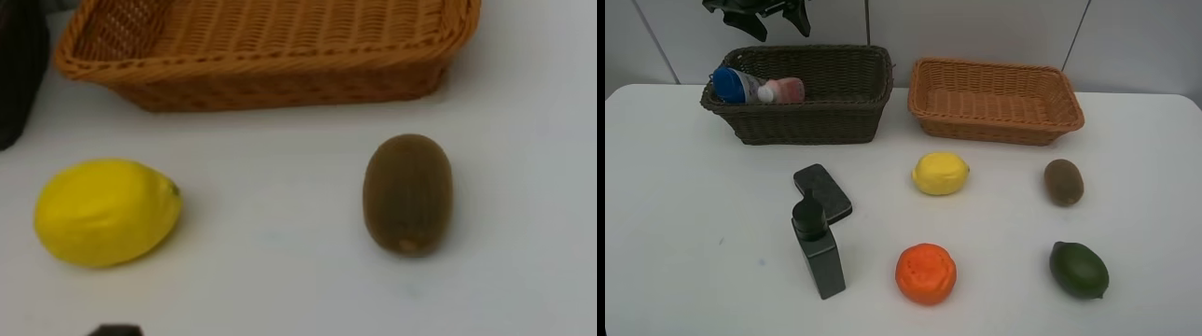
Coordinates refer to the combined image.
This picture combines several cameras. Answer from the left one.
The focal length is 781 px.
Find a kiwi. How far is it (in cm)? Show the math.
Location: (406, 192)
Edge pixels: (363, 195), (453, 195)
Span in pixels = 453 − 363 = 90 px
Actual span ≈ 5.2 cm
Depth = focal length × actual span / span in pixels = 781 × 5.2 / 90 = 45.1 cm
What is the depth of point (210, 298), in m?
0.463
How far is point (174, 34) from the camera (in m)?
0.650
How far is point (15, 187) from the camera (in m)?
0.555
